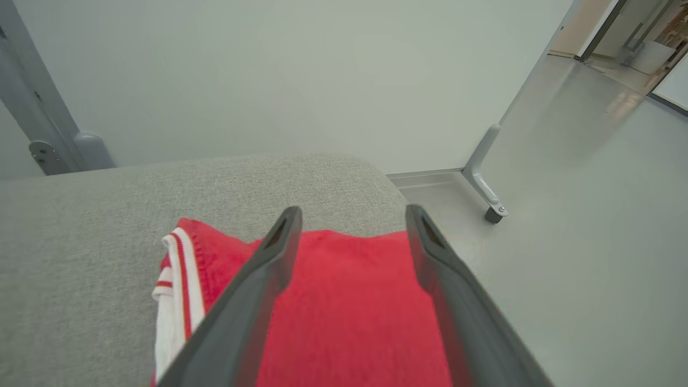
Check the photo: how much farther is the point at x=254, y=34 than the garment seen at x=349, y=307? Roughly is fine.
Answer: Just about 27 centimeters.
Let me know the depth of the wall seen at x=269, y=81. Roughly is fine.
Answer: About 50 centimeters.
Depth estimate for the point at x=86, y=68, please. Roughly is fine.
Answer: The depth is 38 centimeters.
What's the z-distance of the point at x=47, y=237 from the camera? Roughly is fine.
Answer: Approximately 18 centimeters.
I'd like the distance from the camera to the point at x=441, y=250. Roughly is fine.
Answer: 8 centimeters from the camera.
What's the camera-distance offset of the point at x=461, y=71 beyond the point at x=301, y=27? Roughly is fine.
Answer: 18 centimeters more distance.
Work out how far the point at x=251, y=145 is from the camera's viewpoint. Roughly is fine.
Answer: Roughly 58 centimeters.
